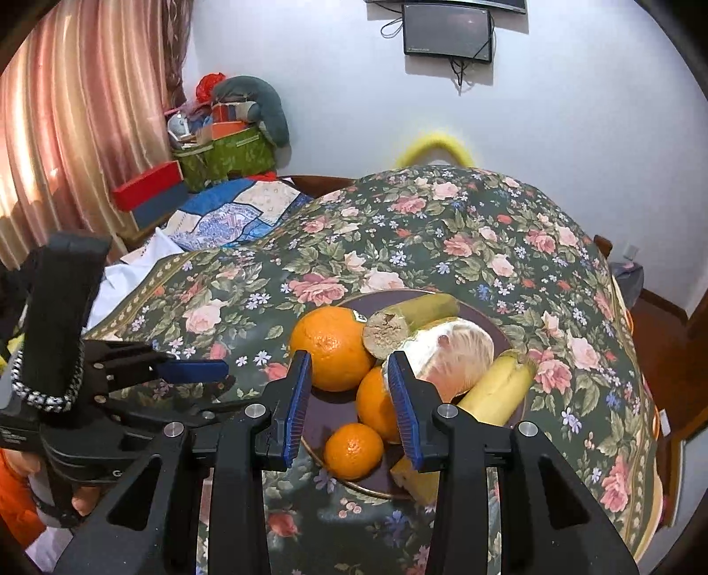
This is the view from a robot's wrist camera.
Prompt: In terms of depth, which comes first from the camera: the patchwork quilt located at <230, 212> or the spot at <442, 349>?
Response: Looks like the spot at <442, 349>.

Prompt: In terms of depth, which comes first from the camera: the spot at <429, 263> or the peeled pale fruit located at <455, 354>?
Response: Looks like the peeled pale fruit located at <455, 354>.

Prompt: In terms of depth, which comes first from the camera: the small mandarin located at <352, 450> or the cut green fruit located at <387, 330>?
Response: Looks like the small mandarin.

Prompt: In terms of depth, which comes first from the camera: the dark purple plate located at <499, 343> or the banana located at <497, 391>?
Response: Looks like the banana.

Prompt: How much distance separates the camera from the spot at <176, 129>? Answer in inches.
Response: 49.8 in from the camera.

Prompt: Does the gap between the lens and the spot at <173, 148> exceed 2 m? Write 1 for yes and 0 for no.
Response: 0

